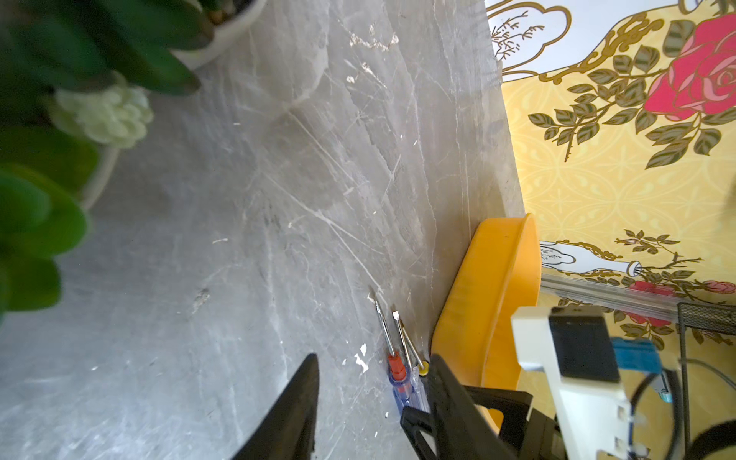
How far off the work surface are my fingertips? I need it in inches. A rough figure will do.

3 inches

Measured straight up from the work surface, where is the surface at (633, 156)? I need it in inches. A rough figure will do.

7 inches

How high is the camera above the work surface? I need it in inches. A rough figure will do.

6 inches

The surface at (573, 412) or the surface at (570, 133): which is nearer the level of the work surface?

The surface at (570, 133)

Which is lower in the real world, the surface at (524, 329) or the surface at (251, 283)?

The surface at (251, 283)

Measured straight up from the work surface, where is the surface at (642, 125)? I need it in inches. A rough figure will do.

7 inches

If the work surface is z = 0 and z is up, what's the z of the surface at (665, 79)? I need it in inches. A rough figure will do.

7 inches

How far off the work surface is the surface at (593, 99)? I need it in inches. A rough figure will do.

4 inches

